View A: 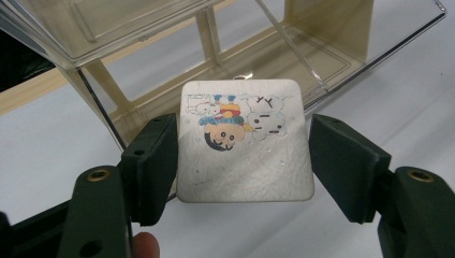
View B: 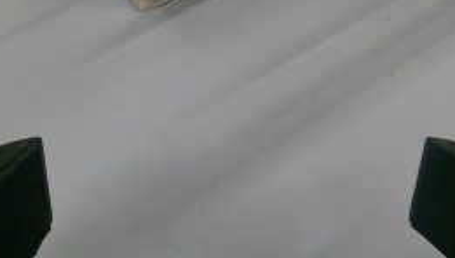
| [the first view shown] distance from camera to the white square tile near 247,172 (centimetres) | 9 |
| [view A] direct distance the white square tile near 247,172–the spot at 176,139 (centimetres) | 3 |
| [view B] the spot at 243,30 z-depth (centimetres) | 20 |
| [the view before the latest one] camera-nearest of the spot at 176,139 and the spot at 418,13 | spot at 176,139 |
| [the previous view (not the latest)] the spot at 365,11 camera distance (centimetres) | 23 |
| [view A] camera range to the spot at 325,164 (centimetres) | 9 |
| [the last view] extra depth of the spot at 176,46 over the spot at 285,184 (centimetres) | 4 |
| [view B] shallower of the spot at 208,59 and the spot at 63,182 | spot at 63,182 |
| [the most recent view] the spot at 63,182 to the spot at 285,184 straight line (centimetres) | 10 |
